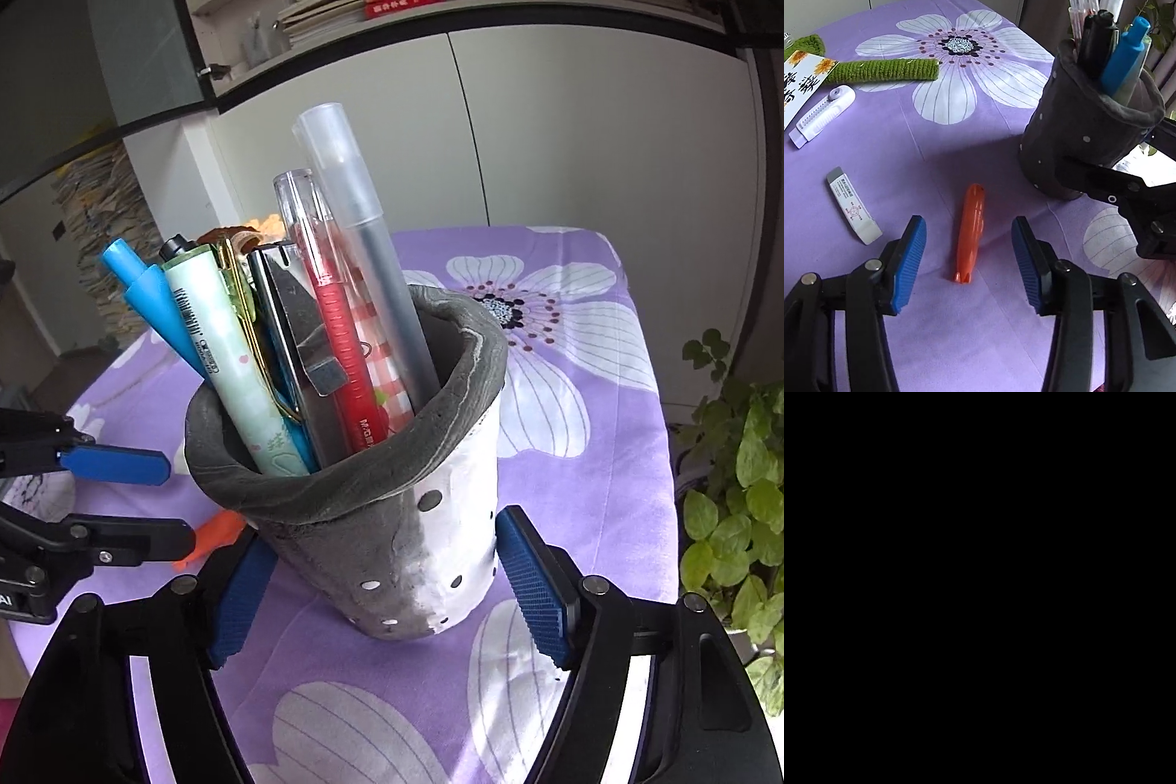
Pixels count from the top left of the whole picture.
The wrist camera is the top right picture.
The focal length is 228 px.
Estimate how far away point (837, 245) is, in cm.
13.5
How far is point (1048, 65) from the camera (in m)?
0.25
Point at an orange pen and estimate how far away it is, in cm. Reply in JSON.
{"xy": [970, 234], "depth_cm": 14.1}
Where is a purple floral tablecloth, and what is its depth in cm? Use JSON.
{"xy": [898, 152], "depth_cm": 17.7}
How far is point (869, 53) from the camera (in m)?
0.24
